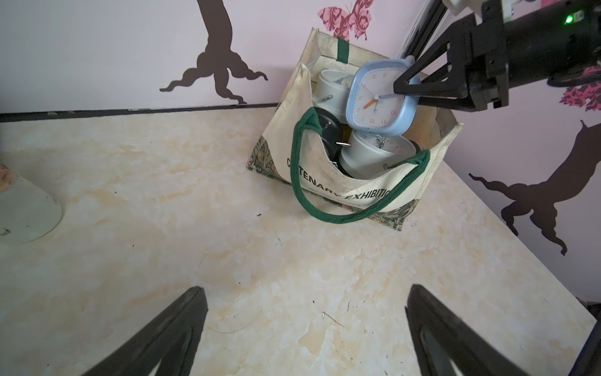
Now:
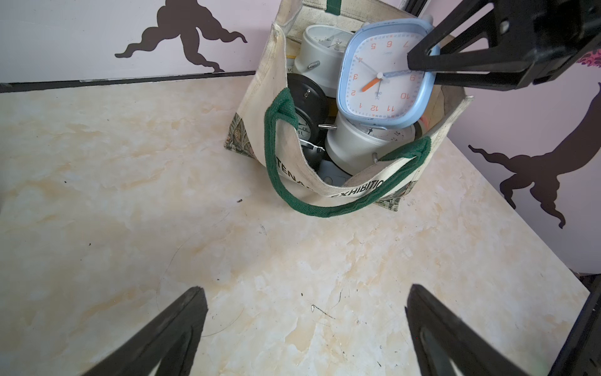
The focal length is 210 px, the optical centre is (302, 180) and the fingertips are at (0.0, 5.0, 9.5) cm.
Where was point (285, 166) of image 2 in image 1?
[307, 171]
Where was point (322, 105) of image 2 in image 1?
[336, 133]
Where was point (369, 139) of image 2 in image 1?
[379, 152]
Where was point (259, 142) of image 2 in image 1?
[284, 155]
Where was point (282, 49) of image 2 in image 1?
[307, 81]
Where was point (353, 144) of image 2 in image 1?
[365, 156]
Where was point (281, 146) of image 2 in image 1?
[305, 153]
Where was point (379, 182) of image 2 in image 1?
[387, 191]
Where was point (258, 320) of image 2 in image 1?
[274, 322]
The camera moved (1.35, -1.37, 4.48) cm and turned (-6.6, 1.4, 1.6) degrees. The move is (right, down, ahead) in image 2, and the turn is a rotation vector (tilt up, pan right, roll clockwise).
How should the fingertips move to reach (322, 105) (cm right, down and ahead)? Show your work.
Match in image 1: (336, 133)
Lens distortion: small
With the camera's turn undone = (336, 133) rotated by (6.6, -1.4, -1.6) degrees = (330, 106)
Disparity in x = 330 - 322 = 8 px, too small to triangulate
Depth: about 28.9 cm
Right of the camera: about 2.7 cm
Down from the camera: about -9.6 cm
Offset = (right, down, depth) - fingertips = (2.7, -9.6, 28.9) - (0.0, 5.0, 9.5) = (2.7, -14.6, 19.4) cm
Between the fingers? no
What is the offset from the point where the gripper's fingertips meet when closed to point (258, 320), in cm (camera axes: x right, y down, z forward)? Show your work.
Match in image 1: (274, 322)
Lens distortion: small
With the camera's turn undone = (274, 322) rotated by (6.6, -1.4, -1.6) degrees = (274, 290)
Disparity in y = 290 - 320 = -30 px
Pixels from centre = 290 - 180 = 110 px
Depth = (focal length * move down - pixels from centre * move ahead) / disparity = (210 * (-1.37) - 110 * 4.48) / (-30) = (-287.7 - 492.8) / (-30) = -780.5 / (-30) = 26.0 cm
Right of the camera: about -5.6 cm
Down from the camera: about 16.2 cm
Offset = (right, down, depth) - fingertips = (-5.6, 16.2, 26.0) - (0.0, 5.0, 9.5) = (-5.6, 11.2, 16.5) cm
Between the fingers? no
